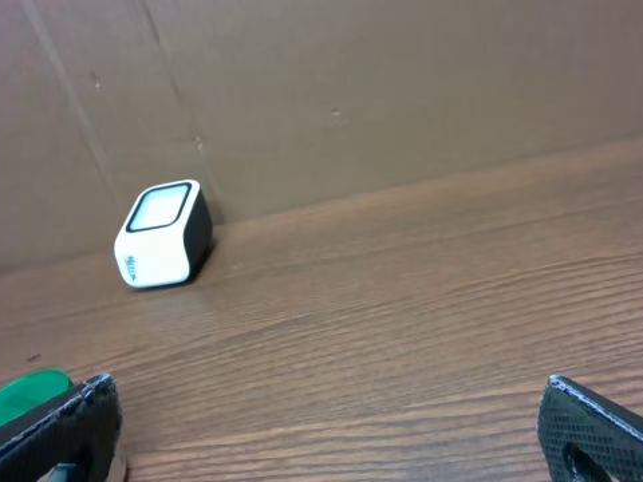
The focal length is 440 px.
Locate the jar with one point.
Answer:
[11,410]

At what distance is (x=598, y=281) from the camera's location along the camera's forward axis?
351 mm

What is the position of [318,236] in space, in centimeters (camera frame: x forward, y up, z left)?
(53.9, 0.6, 0.4)

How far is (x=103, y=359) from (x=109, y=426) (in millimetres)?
377

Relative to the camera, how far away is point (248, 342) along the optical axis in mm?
392

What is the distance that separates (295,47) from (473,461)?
0.484m

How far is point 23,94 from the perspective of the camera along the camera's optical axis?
571mm

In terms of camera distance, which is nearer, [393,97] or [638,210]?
[638,210]

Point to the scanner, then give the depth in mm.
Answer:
[164, 234], 492 mm

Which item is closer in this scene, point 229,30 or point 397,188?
point 229,30

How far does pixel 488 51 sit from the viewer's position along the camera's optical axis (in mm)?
535

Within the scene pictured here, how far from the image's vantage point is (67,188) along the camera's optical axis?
632 mm

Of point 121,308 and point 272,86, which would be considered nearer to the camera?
point 121,308

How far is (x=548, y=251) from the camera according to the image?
15.85 inches

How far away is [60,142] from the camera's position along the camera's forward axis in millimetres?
601

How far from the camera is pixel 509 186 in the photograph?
0.532 m

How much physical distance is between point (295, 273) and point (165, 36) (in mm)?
338

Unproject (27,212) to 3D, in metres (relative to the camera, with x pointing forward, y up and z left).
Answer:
(0.651, 0.043, 0.440)

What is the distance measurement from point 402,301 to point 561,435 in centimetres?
30.5
